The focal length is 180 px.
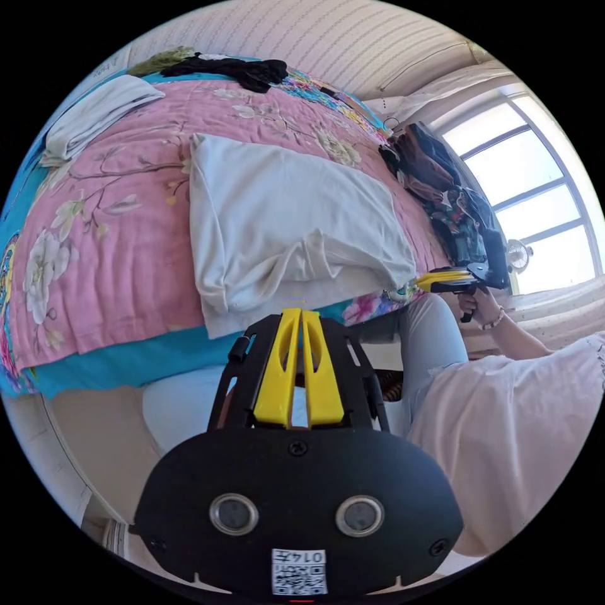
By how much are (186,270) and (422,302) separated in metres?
0.656

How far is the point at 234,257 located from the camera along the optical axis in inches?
7.51

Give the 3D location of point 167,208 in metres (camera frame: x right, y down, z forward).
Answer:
(-0.170, -0.125, 0.163)

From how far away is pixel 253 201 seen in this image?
0.684 feet

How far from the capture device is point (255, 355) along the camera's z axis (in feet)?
0.274

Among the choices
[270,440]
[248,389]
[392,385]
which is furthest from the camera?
[392,385]

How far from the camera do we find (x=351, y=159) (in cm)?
41.8

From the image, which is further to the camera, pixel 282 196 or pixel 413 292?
pixel 413 292

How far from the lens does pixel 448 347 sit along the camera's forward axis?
371mm

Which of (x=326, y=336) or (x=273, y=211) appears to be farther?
(x=273, y=211)

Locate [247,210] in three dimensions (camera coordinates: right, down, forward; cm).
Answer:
(-7.2, -12.6, 20.3)

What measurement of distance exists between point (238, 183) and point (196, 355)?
23.4 centimetres

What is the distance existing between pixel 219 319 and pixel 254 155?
0.867ft

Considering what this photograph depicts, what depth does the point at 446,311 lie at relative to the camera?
474 millimetres

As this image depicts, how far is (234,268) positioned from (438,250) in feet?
2.630

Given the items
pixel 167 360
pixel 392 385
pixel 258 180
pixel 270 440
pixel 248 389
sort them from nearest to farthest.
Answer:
pixel 270 440
pixel 248 389
pixel 167 360
pixel 258 180
pixel 392 385

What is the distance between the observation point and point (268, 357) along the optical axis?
0.084m

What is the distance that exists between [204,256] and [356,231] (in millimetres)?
260

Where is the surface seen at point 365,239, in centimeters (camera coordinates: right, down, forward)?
(11.8, -13.3, 31.3)

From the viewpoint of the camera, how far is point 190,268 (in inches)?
6.90

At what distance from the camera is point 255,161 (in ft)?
0.720

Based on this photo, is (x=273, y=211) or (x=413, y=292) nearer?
(x=273, y=211)

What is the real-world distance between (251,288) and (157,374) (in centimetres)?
16.1
